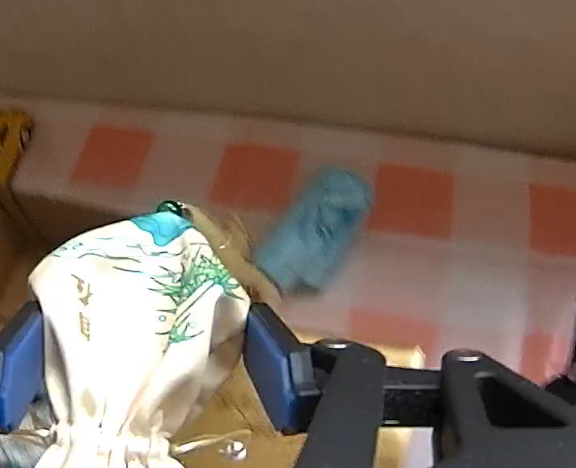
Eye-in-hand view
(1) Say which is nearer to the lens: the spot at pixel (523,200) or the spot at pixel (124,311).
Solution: the spot at pixel (124,311)
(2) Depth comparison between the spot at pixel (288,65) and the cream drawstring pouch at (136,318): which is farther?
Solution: the spot at pixel (288,65)
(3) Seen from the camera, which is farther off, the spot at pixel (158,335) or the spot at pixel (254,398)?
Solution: the spot at pixel (254,398)
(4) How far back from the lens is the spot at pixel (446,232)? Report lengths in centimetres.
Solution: 39.4cm
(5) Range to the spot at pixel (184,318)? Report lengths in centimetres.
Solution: 14.3cm
